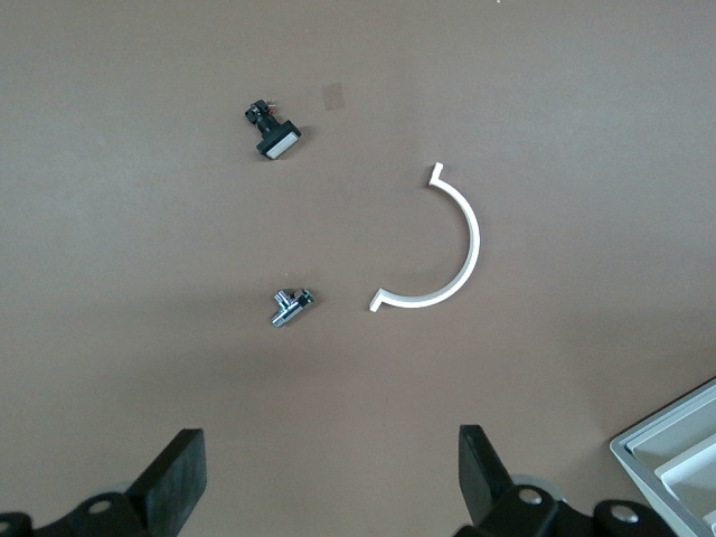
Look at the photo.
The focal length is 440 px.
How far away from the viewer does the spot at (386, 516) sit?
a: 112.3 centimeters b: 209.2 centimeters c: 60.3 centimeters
c
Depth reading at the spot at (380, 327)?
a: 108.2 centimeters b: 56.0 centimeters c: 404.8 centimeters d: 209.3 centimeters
b
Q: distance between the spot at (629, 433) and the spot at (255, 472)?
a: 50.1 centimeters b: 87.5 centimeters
a
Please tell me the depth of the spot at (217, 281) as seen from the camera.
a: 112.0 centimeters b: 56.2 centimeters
b
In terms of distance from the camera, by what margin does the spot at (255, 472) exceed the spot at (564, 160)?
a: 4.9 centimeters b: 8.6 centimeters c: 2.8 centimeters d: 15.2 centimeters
b
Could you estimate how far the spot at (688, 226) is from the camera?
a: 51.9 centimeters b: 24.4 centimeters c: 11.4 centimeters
a
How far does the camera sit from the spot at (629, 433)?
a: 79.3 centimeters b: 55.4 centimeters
b
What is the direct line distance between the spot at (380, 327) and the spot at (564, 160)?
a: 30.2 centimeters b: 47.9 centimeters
a
